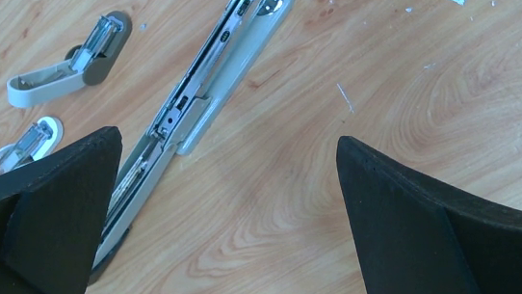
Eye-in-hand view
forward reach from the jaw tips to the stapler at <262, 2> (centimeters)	14
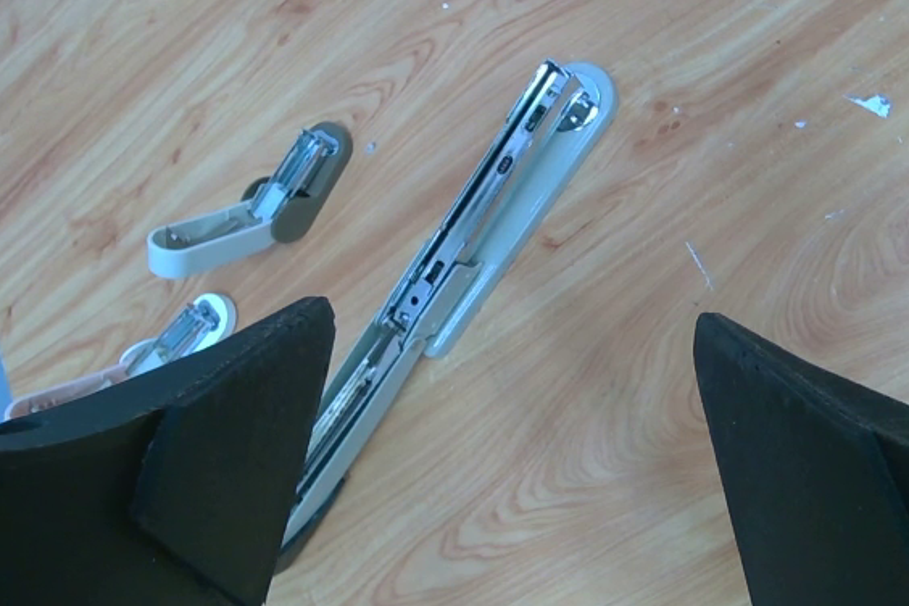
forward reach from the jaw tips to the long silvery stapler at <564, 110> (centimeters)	14
